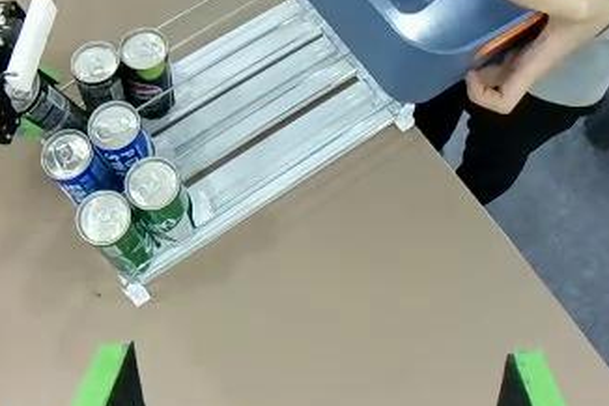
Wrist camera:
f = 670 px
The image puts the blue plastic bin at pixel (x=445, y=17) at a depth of 0.594 m.
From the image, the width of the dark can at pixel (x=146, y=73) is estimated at 0.052 m.
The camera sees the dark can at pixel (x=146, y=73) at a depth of 0.673 m.
